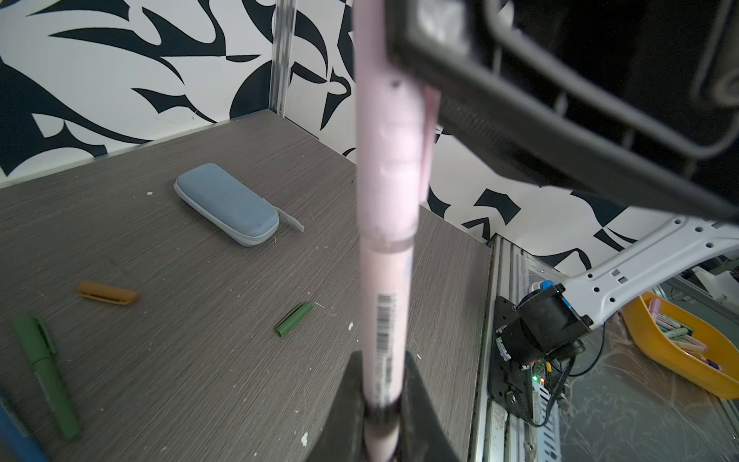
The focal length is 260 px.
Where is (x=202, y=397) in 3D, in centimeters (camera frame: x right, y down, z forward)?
(-19.1, 18.0, 28.0)

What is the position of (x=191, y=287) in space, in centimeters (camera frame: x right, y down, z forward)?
(-25.4, 8.5, 35.0)

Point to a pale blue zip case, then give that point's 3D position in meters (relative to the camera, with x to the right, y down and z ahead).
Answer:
(226, 208), at (-0.243, -0.018, 0.411)

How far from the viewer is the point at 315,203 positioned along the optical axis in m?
0.545

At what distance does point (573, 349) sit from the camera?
0.356 meters

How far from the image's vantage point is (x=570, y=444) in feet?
1.263

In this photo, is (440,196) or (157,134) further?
(440,196)

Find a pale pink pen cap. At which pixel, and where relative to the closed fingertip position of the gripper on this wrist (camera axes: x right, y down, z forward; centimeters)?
(390, 139), offset (0.3, -6.3, -5.3)

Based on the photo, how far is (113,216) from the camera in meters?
0.378

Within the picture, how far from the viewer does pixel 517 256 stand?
66.9 centimetres

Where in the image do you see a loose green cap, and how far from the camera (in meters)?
[293,318], 0.360 meters

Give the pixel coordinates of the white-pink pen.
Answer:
[386, 299]

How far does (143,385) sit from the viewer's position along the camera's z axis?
0.887 feet

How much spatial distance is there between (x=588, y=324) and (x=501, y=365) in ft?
0.484

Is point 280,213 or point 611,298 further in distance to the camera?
point 280,213

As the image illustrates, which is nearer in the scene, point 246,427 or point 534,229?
point 246,427

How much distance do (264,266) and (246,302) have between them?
0.060 metres

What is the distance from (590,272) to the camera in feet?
1.151

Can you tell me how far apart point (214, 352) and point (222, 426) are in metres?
0.074

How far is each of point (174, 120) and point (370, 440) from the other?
0.700m

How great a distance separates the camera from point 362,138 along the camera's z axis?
4.2cm
